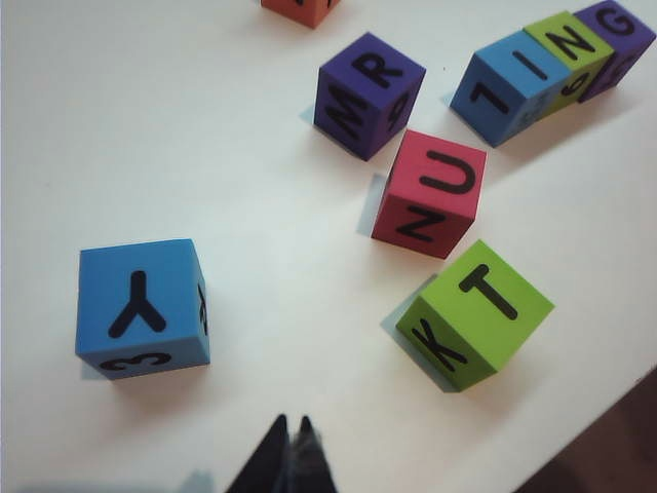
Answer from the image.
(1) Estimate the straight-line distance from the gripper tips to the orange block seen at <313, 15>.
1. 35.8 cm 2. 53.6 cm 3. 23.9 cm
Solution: 1.
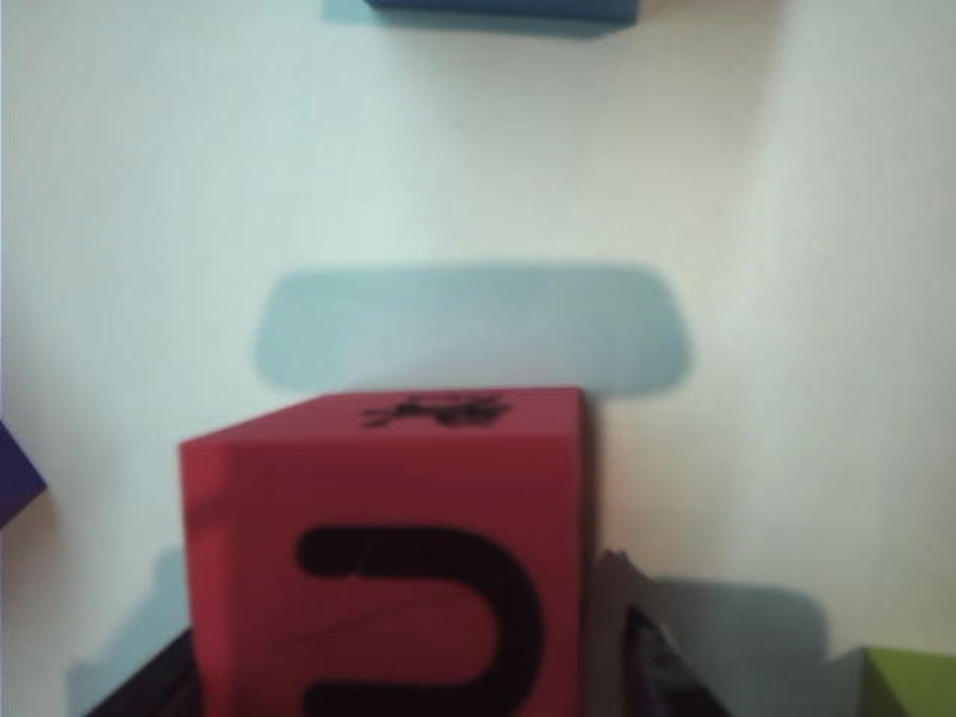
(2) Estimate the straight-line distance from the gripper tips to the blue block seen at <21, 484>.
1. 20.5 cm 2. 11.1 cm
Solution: 2.
